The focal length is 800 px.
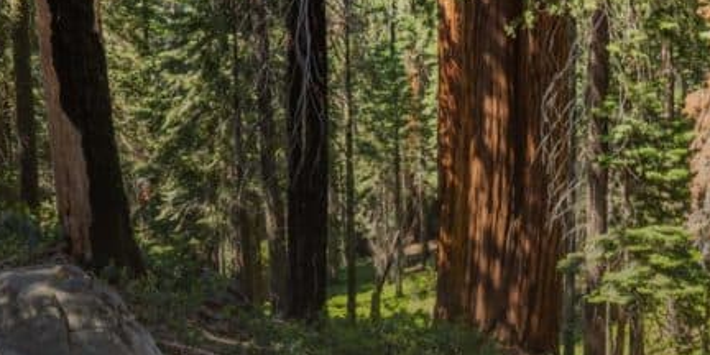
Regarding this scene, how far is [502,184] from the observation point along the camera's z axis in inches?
397

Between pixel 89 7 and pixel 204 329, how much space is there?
9.69ft

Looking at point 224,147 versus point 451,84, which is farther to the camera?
point 224,147

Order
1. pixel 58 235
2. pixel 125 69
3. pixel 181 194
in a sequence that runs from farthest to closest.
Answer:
pixel 125 69, pixel 181 194, pixel 58 235

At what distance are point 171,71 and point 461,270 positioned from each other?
16.2 m

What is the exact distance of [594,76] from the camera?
9.88m

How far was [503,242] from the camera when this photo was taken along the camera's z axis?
33.0ft

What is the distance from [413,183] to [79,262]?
127 feet

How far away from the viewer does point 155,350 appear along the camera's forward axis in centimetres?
499

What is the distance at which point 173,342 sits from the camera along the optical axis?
651cm

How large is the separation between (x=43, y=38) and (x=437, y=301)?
6264 mm

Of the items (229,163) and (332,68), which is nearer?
(332,68)

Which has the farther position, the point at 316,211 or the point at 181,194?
the point at 181,194

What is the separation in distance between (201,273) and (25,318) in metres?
4.50

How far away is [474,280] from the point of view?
33.7ft

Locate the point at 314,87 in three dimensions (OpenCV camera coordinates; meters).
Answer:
(-0.39, -0.89, 8.01)

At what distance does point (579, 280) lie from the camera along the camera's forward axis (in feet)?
95.5

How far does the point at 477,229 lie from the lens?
33.4ft

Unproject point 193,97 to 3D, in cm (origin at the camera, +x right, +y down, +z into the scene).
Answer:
(-443, -222, 2273)

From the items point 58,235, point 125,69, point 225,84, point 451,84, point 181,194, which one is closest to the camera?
point 58,235

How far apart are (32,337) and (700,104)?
19.8 metres

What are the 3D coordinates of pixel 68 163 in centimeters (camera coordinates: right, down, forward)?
(-238, -12, 701)

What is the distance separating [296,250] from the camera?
8.36m
